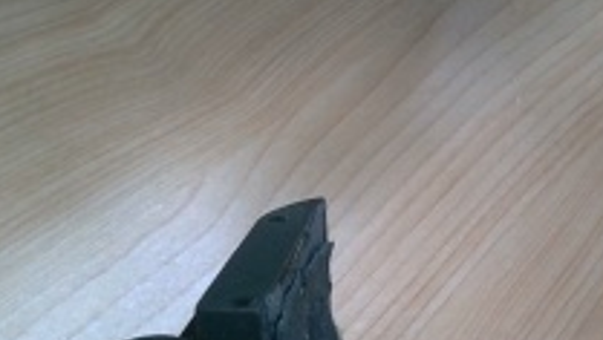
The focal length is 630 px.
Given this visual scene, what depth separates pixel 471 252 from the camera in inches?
7.95

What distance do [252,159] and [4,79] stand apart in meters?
0.072

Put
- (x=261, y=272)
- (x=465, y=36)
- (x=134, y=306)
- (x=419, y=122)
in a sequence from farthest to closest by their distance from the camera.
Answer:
(x=465, y=36)
(x=419, y=122)
(x=134, y=306)
(x=261, y=272)

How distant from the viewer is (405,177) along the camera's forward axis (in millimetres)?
211

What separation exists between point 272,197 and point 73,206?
5.5 centimetres

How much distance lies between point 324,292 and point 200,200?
0.327ft

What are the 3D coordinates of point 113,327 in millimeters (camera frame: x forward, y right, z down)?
(174, -49, 42)

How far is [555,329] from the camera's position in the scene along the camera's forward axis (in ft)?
0.635

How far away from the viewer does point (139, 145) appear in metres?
0.200

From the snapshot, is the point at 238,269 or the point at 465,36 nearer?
the point at 238,269

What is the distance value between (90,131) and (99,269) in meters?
0.043

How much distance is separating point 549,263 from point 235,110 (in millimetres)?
117

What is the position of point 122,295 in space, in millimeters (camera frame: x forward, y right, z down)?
(178, -47, 34)

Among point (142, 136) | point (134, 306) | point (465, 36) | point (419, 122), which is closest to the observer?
point (134, 306)

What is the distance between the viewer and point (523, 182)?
218 mm

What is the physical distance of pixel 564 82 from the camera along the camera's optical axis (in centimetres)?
24.4

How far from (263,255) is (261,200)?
111mm

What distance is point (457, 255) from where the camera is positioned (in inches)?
7.89

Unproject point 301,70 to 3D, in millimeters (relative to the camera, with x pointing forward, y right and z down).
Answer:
(223, 1, -34)

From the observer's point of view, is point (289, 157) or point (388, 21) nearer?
point (289, 157)

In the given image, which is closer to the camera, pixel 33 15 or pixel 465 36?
pixel 33 15

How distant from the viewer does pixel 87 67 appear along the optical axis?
209 millimetres

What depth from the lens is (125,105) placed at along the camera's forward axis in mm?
205
